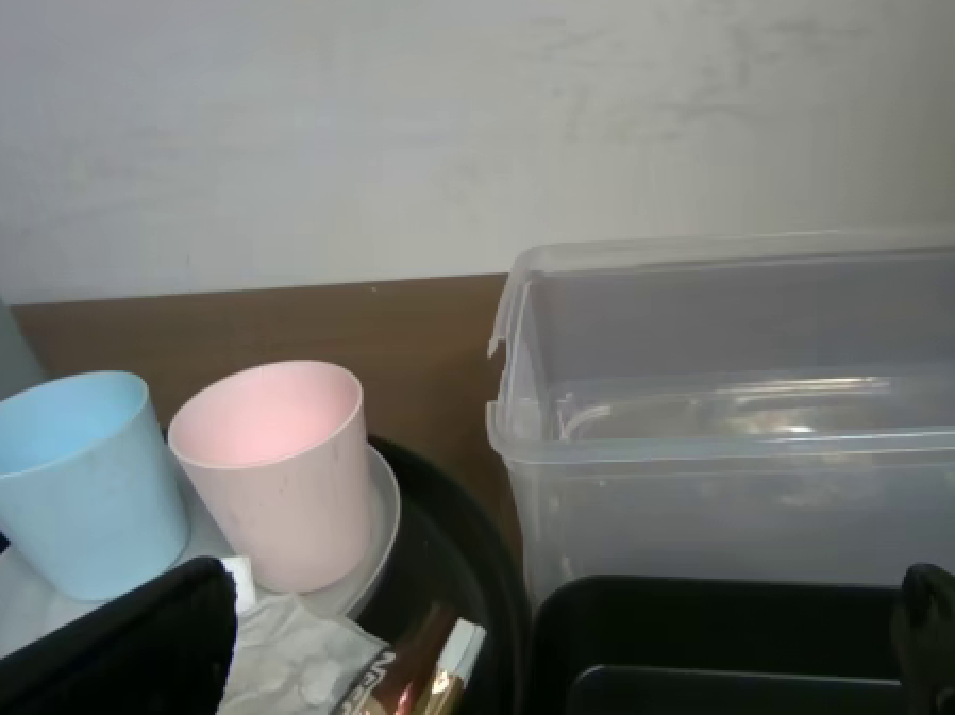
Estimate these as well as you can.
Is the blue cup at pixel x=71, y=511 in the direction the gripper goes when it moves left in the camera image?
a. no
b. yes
b. yes
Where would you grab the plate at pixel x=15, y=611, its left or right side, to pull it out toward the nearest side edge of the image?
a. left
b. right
a. left
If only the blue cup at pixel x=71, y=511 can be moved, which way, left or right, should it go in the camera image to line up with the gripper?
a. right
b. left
a. right
